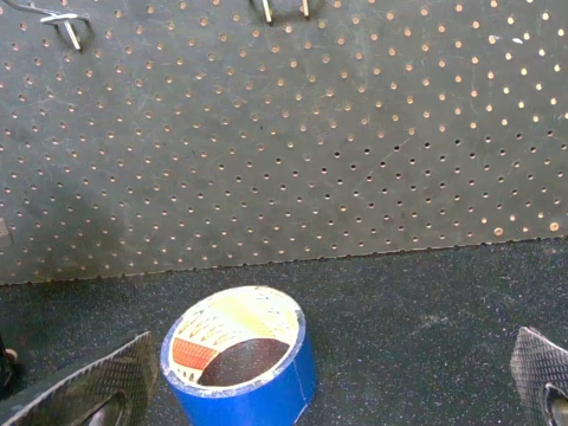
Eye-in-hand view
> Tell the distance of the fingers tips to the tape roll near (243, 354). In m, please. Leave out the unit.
0.214
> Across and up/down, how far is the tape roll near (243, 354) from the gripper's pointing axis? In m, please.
0.071 left / 0.154 down
